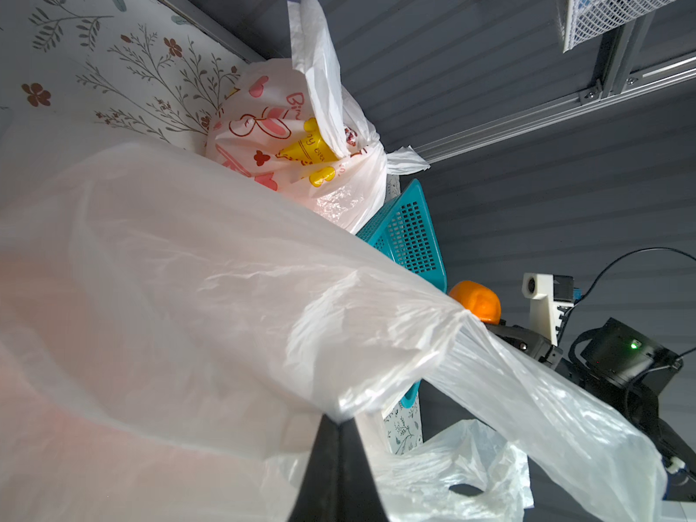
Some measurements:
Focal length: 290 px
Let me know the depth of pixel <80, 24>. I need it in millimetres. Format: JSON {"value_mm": 244}
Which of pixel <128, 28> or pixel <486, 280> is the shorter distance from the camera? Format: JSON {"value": "pixel <128, 28>"}
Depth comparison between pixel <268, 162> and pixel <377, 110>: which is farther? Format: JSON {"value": "pixel <377, 110>"}
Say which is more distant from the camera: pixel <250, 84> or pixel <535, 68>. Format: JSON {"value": "pixel <535, 68>"}
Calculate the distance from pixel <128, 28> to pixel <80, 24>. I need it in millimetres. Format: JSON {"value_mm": 43}
